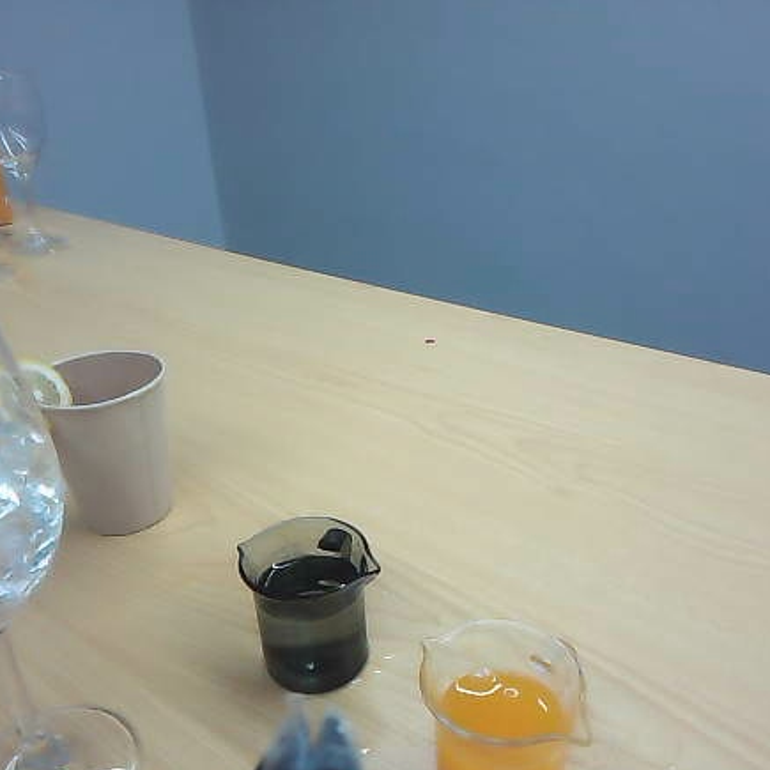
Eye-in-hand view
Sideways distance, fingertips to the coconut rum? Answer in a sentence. The lateral shift required before the jaws line up with the coconut rum is 1.2 in to the left.
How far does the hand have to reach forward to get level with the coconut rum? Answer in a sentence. Projected onto the approach axis, the distance from the fingertips to the coconut rum comes to 8.4 in.
